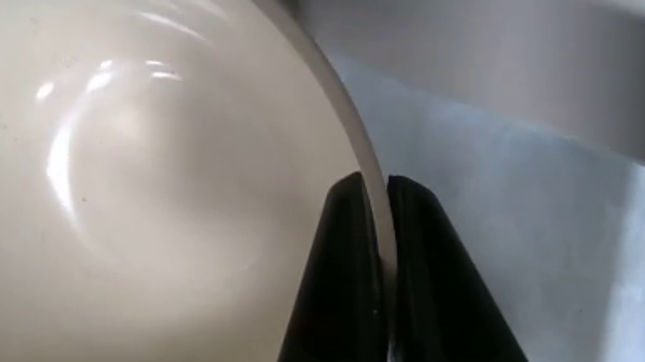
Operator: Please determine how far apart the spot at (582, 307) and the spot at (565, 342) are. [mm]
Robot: 48mm
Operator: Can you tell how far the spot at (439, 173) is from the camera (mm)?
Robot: 668mm
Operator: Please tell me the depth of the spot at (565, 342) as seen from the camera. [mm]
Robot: 648mm
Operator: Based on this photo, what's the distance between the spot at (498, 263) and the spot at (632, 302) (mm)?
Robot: 166mm
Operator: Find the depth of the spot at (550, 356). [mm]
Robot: 650mm
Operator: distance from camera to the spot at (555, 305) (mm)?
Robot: 650mm
